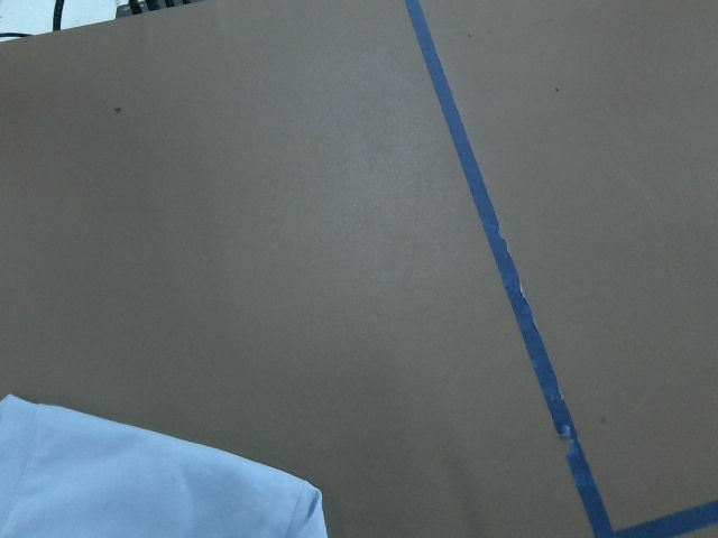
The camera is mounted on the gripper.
pixel (x=182, y=324) z distance from camera	30 centimetres.
pixel (x=370, y=285) depth value	31 centimetres.
camera depth of pixel (x=252, y=335)	30 centimetres.
pixel (x=111, y=250) depth from viewpoint	31 centimetres.
3D dist pixel (x=182, y=324) to pixel (x=457, y=520)	18 centimetres.
